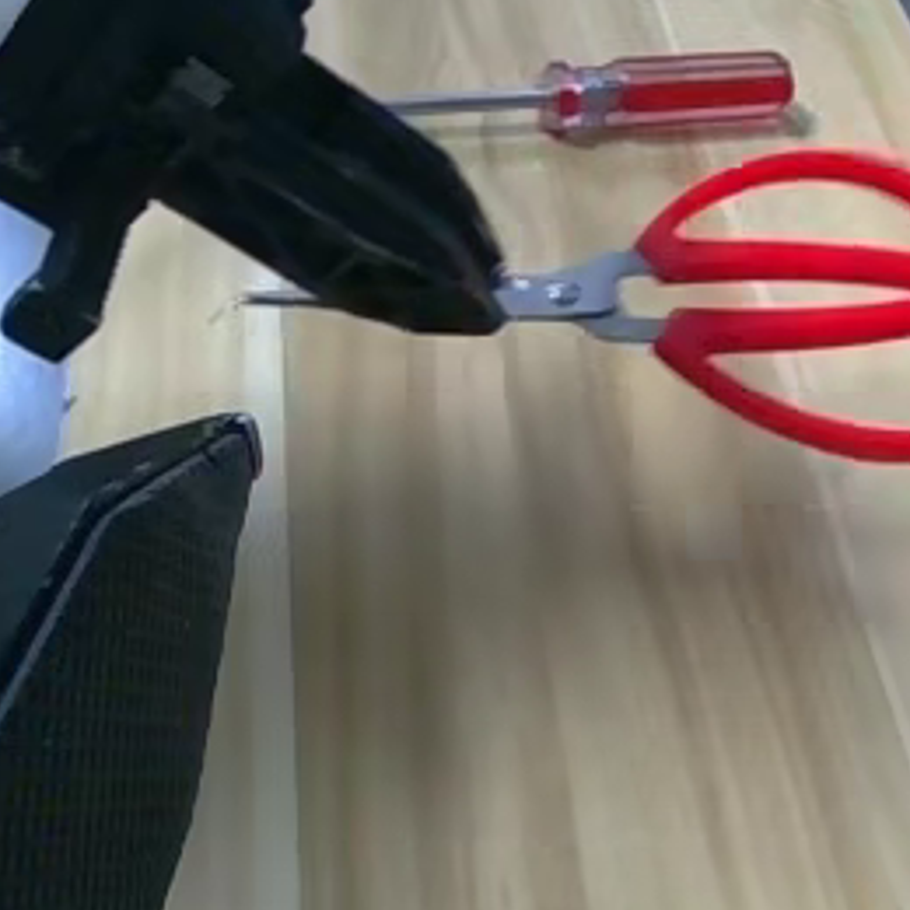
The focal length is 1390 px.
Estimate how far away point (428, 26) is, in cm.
47.5
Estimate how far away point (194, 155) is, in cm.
24.0
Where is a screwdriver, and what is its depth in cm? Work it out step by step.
Pixel: (736, 89)
Edge pixels: (433, 115), (792, 84)
Size in the image = sqrt((792 - 433)^2 + (115 - 84)^2) = 360 px
True size ≈ 11.8 cm
Depth = focal length * true size / size in the image = 1390 * 11.8 / 360 = 45.6 cm
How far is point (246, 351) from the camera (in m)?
0.36
